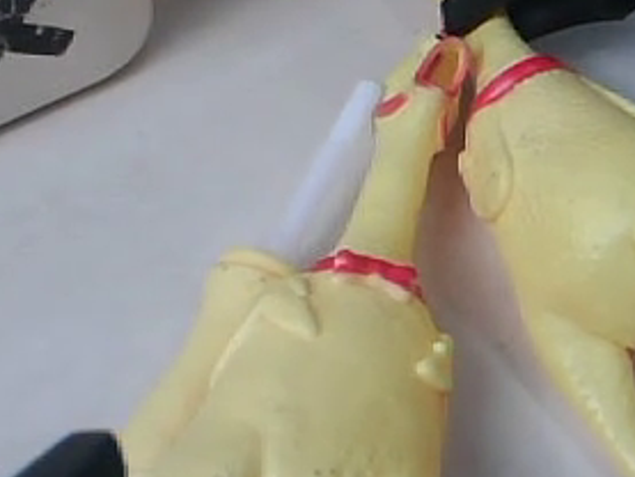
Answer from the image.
<question>Give the depth of point column 175, row 83 relative to the camera. Use a full sentence.</question>
<answer>The camera sees point column 175, row 83 at a depth of 54.2cm.</answer>
<question>Give the depth of point column 152, row 264 relative to the camera. Use a full sentence.</question>
<answer>The camera sees point column 152, row 264 at a depth of 47.7cm.</answer>
<question>Give the depth of point column 223, row 459 relative to the camera. Use a full sentence.</question>
<answer>The camera sees point column 223, row 459 at a depth of 33.3cm.</answer>
